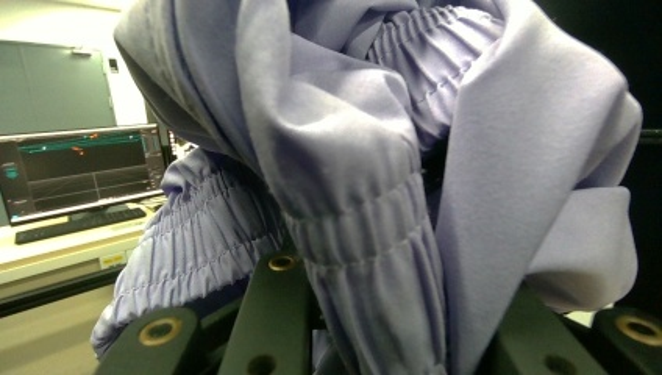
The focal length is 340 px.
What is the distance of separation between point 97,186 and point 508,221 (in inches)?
71.33

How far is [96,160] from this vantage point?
152.3 centimetres

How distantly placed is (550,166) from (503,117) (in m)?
0.012

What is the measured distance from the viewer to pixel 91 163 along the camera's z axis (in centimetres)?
150.4

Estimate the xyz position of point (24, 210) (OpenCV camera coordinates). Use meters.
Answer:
(-1.178, 0.086, 1.291)

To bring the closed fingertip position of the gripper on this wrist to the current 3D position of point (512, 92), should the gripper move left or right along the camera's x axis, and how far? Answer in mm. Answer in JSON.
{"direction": "right", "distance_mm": 23}

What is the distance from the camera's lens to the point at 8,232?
4.202ft

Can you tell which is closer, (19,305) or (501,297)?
(501,297)

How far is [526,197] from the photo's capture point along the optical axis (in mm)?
60

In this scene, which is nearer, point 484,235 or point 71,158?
point 484,235

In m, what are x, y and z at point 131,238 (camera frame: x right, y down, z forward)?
(-0.722, 0.183, 1.221)

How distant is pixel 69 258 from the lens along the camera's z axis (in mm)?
1086

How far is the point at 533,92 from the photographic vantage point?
6.1 cm

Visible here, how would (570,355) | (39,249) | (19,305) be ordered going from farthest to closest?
(39,249) → (19,305) → (570,355)

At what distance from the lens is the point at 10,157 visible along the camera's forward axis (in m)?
1.273

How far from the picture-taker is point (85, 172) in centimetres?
147.8

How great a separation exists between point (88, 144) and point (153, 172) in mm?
336

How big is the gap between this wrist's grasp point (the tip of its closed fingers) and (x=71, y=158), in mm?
1739

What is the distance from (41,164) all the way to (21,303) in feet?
2.546

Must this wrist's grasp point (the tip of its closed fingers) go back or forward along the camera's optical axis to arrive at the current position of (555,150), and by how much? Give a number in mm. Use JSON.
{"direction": "back", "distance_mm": 54}

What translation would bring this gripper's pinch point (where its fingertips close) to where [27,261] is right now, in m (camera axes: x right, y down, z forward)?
(-0.942, 0.219, 0.919)

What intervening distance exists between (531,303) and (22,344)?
1.583m

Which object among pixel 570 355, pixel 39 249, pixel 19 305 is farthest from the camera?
pixel 39 249

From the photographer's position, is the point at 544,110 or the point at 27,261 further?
the point at 27,261

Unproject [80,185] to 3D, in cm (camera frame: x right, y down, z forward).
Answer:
(-108.6, -1.2, 145.6)

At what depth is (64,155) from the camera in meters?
1.415
